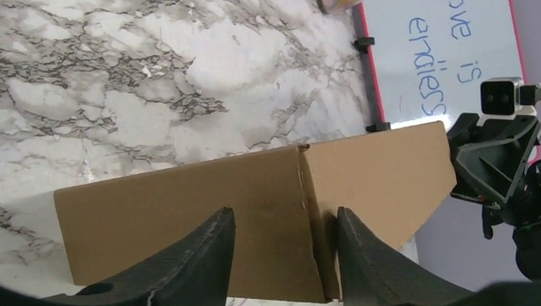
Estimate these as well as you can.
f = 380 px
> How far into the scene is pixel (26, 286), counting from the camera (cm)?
22.6cm.
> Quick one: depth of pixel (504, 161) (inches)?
14.6in.
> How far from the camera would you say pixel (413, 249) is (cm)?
80.3cm.
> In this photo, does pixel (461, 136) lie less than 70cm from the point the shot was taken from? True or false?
True.
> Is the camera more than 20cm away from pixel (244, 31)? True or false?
True.
